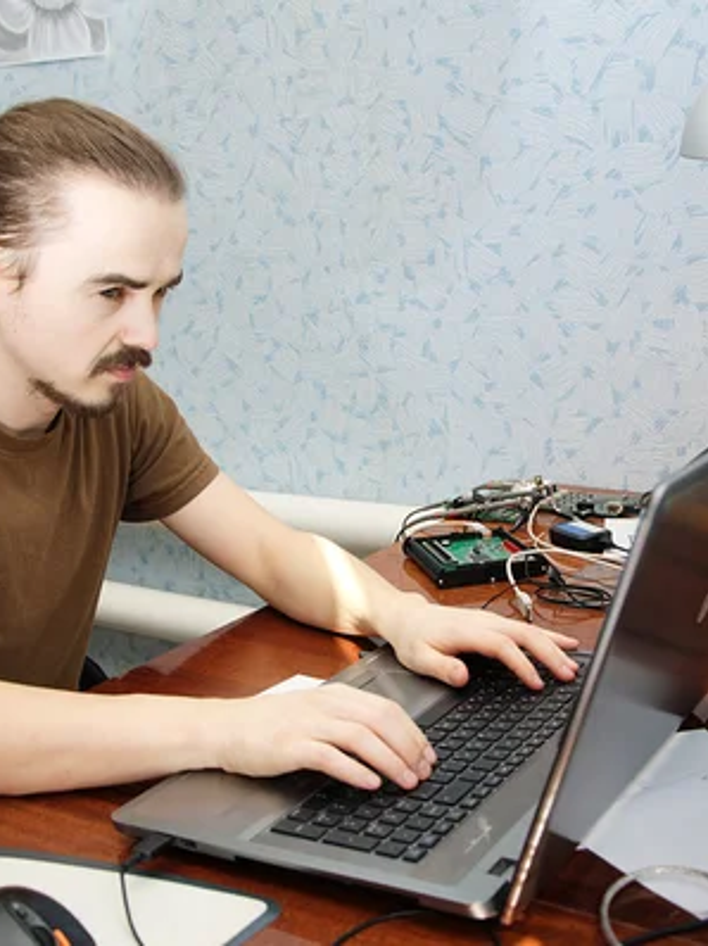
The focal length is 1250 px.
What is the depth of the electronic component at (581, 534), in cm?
144.1
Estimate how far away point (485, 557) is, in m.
1.37
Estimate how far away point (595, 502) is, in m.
1.59
